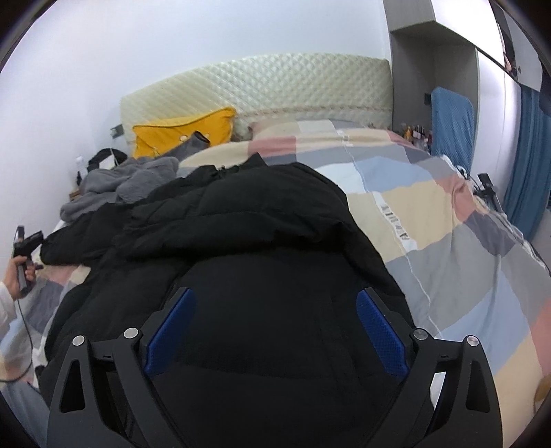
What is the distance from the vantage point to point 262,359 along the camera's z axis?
0.522 ft

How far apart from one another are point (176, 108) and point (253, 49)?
587 millimetres

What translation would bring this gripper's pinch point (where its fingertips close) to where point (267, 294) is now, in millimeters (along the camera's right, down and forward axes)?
(-7, 34, 95)

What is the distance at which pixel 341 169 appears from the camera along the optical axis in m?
0.591

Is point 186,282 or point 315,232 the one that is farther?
point 315,232

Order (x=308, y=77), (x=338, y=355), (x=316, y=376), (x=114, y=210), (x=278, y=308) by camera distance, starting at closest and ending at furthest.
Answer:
(x=316, y=376), (x=338, y=355), (x=278, y=308), (x=114, y=210), (x=308, y=77)

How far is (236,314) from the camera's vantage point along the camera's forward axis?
19.7 cm

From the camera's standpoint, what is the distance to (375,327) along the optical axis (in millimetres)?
86

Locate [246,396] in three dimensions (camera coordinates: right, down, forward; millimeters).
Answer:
(-21, 129, 127)

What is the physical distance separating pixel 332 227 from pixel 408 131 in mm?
1256

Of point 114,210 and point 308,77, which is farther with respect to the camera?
point 308,77

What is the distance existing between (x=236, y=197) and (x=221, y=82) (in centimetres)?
105.1

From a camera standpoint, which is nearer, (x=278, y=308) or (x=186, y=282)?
(x=278, y=308)

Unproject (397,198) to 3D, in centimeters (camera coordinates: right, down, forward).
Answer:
(31.6, -8.0, 46.7)

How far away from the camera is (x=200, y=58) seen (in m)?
0.922

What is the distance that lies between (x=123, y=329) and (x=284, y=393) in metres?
0.183

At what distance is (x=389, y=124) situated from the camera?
3.595 ft

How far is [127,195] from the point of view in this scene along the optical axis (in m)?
0.516

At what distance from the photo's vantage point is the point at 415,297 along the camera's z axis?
9.21 inches

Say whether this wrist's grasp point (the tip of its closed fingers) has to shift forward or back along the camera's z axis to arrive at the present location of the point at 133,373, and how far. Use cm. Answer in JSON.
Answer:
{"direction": "back", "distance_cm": 8.3}

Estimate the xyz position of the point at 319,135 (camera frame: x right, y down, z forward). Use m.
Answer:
(0.196, -0.399, 0.816)

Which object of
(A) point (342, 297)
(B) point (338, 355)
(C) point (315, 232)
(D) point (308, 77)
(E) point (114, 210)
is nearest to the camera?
(B) point (338, 355)

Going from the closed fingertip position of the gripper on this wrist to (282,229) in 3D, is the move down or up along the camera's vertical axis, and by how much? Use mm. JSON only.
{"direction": "up", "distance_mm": 38}

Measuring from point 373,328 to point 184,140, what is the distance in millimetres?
1185

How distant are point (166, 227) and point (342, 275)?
0.282 metres

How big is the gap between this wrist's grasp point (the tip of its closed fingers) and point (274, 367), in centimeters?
8.4

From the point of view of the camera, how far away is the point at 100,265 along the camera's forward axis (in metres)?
0.323
